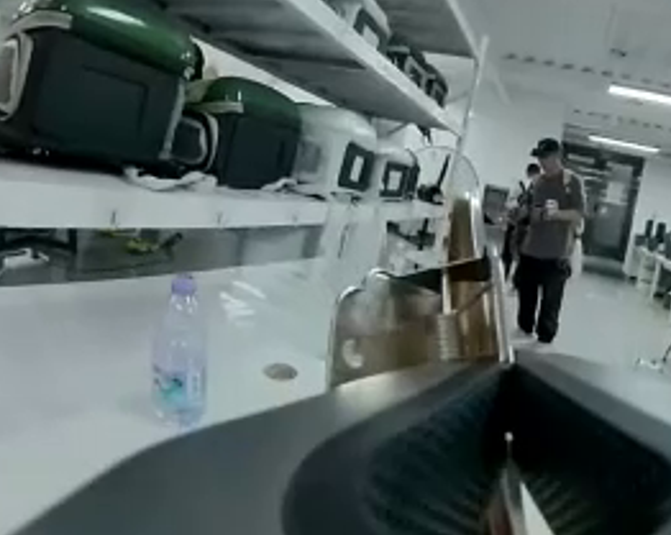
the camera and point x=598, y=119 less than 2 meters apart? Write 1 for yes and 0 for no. 0
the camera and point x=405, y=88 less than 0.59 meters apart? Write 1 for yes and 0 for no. 0
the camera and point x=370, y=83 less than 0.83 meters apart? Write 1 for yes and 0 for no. 0
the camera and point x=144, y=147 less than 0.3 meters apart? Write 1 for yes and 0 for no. 0
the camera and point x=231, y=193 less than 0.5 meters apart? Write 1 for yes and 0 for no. 0
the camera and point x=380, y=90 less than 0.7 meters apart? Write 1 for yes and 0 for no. 0
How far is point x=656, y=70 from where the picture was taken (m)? ~2.614 meters
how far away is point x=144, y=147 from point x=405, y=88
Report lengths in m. ~0.784 meters
